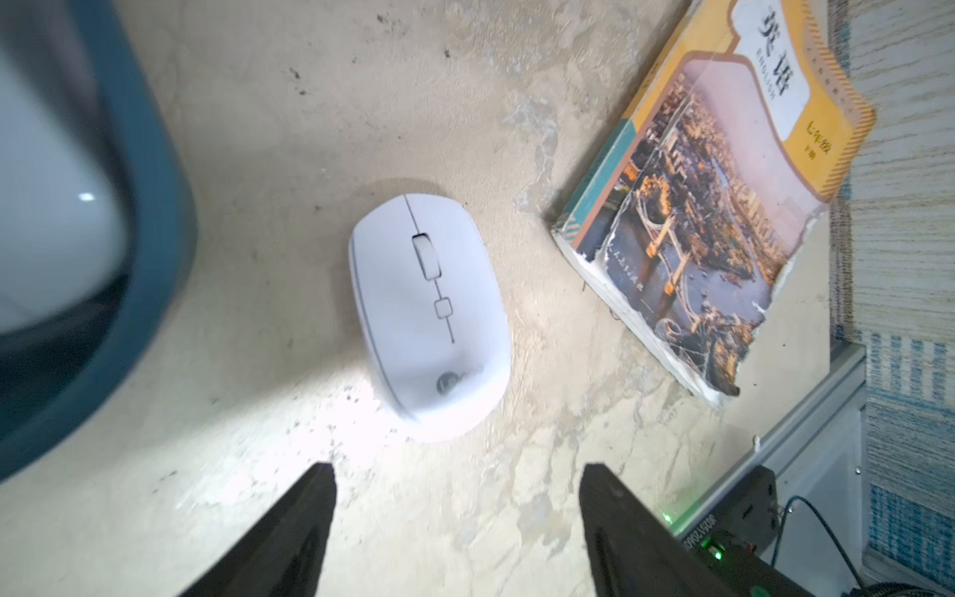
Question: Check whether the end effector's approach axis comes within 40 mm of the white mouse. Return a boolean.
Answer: True

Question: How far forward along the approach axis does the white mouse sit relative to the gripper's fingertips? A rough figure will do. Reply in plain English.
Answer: Measured along the approach axis, the fingertips are short of the white mouse by 45 mm.

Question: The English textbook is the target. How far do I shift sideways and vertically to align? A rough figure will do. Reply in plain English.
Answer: To center the English textbook on the tool axis, the gripper moves 168 mm to the right and 36 mm up.

